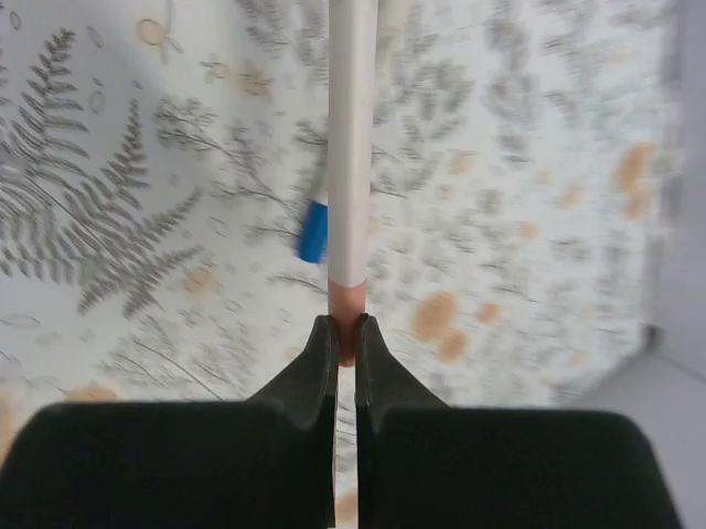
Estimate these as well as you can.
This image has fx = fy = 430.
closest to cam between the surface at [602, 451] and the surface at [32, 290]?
surface at [602, 451]
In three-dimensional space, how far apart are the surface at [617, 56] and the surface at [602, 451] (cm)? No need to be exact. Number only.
33
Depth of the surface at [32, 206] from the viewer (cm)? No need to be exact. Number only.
17
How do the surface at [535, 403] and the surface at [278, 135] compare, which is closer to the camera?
surface at [278, 135]
